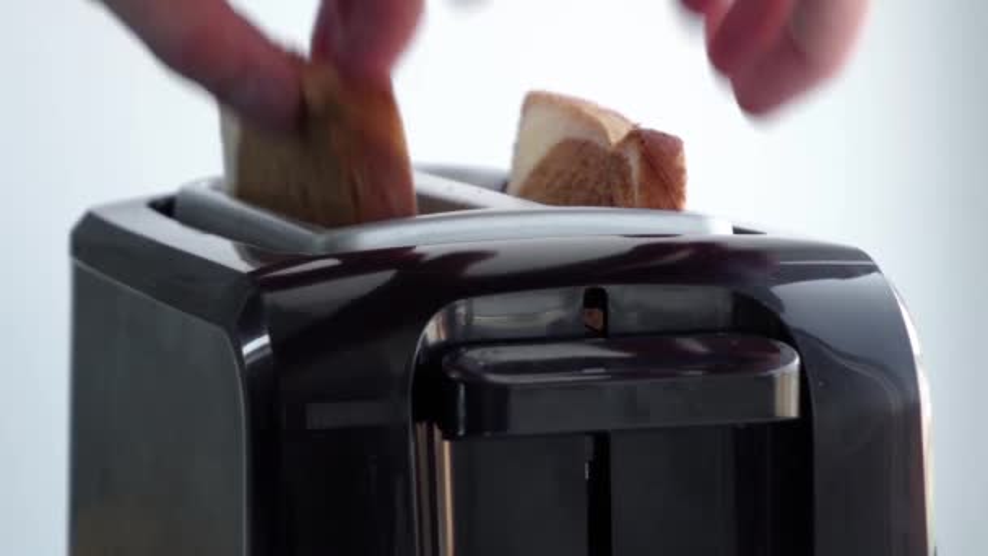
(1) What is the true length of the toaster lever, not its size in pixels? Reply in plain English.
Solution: Along its longest axis, the toaster lever measures 0.076 metres.
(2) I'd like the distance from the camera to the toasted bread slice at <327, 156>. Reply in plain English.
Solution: The distance from the camera to the toasted bread slice at <327, 156> is 0.572 metres.
